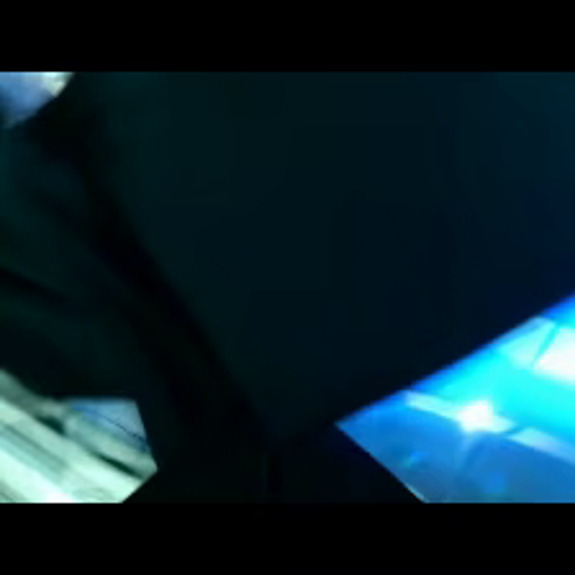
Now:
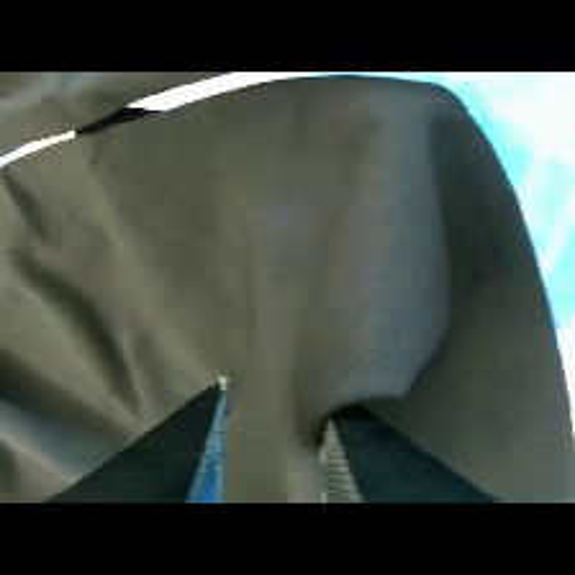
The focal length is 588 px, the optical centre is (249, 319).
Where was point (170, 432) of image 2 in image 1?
on the gripper
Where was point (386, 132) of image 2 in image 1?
out of view
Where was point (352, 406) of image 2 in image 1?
on the gripper
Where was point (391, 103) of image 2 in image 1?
out of view
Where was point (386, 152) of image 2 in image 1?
out of view
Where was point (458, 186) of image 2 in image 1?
out of view
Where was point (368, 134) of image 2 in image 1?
out of view
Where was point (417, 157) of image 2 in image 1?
out of view
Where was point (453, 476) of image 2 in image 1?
on the gripper
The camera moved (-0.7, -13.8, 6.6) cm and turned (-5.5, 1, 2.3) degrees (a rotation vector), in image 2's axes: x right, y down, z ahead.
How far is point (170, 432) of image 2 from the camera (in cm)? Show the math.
Same point in image 1: it moves with the camera, so can't triangulate
Depth by eye ~ 12.7 cm
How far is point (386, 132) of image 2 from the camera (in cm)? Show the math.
Same point in image 1: out of view, so can't triangulate
Depth by eye ~ 16.1 cm
